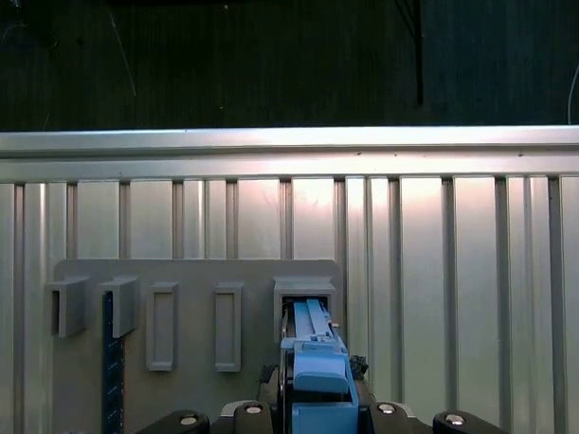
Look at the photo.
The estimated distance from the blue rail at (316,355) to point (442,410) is 200 millimeters.
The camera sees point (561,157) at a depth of 276 millimeters.
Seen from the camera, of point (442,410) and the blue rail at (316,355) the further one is point (442,410).
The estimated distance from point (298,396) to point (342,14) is 1206 millimeters.
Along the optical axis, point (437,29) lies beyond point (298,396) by 1002 millimeters.
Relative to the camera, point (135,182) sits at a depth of 274 millimeters.
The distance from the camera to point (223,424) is 104 millimeters.
